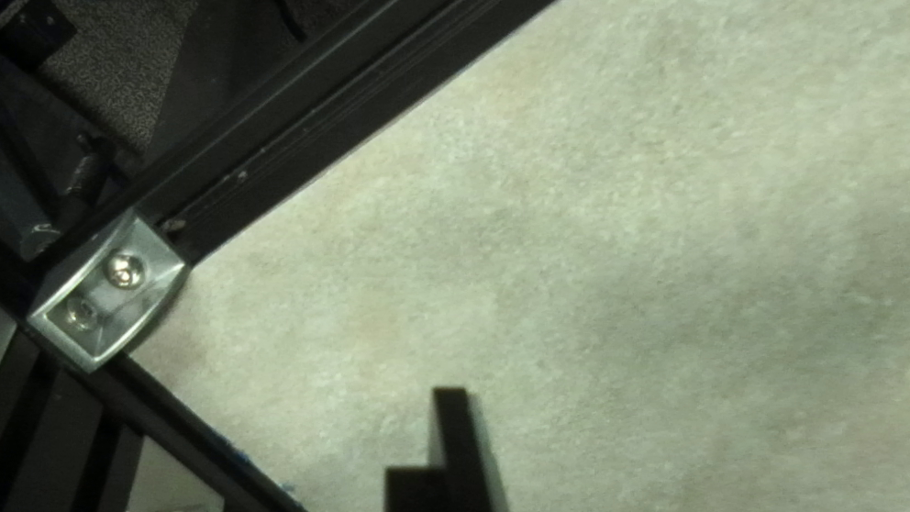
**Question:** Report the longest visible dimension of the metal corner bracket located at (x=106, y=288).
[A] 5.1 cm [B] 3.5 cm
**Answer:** B

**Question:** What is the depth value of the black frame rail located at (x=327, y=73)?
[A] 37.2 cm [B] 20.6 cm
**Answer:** B

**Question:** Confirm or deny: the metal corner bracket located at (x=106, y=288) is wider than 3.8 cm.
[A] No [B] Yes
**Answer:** A

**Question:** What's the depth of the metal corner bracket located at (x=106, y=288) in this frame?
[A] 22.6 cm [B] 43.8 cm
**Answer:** A

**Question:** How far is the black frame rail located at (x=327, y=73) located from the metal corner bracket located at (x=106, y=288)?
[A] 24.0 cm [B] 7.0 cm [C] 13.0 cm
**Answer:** B

